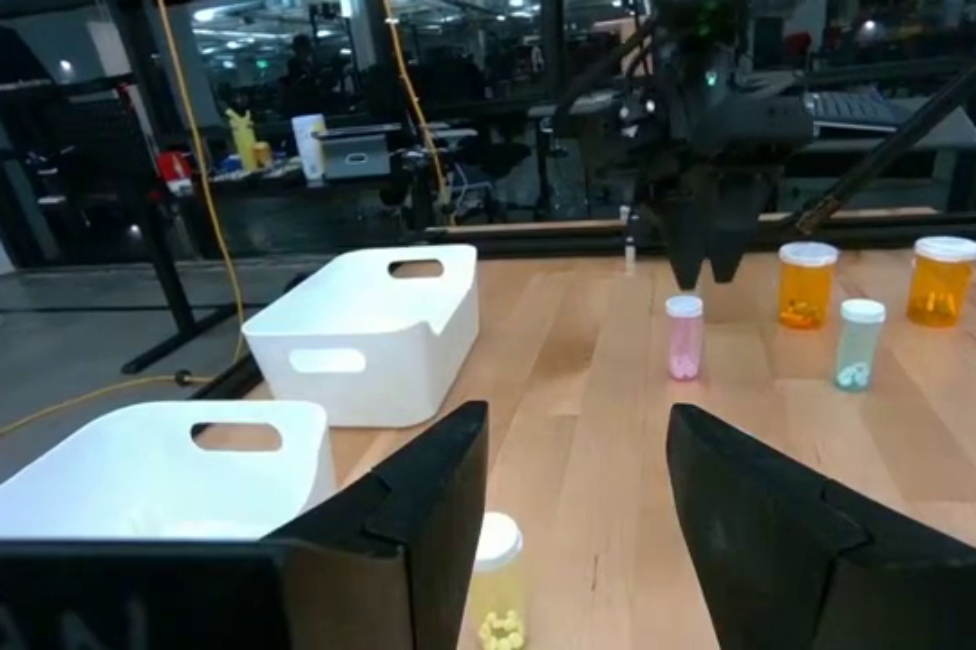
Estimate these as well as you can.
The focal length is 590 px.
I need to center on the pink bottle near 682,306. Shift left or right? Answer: right
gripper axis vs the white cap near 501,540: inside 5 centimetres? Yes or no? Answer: no
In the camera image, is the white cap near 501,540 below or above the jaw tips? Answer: below
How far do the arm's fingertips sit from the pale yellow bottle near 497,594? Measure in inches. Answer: 6.7 inches
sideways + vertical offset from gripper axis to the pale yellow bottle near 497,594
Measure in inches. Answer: 0.9 inches left, 5.4 inches down
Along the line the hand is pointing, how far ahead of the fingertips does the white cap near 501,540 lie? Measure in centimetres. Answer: 10.2 centimetres
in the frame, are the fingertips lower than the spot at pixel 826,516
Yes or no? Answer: no
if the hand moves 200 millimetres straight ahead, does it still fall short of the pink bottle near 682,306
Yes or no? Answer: yes
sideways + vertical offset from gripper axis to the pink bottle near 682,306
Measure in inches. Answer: 4.1 inches right, 3.1 inches down
